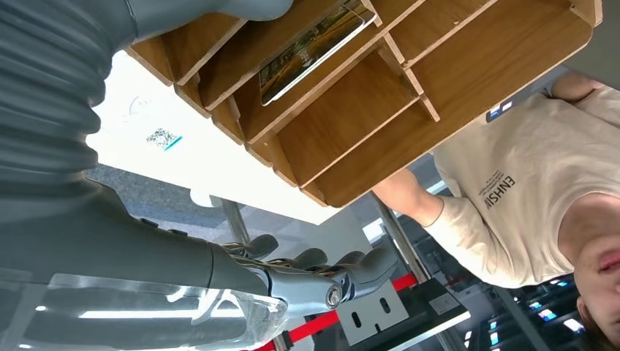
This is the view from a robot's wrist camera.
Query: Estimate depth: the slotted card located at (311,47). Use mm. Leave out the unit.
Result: 140
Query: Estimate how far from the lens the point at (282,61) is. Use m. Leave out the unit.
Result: 0.154
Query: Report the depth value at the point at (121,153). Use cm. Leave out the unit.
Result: 27.2
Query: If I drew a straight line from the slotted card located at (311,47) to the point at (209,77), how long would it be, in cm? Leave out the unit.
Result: 6.9
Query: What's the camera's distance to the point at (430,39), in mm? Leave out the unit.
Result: 170
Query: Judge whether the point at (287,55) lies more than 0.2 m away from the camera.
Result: no
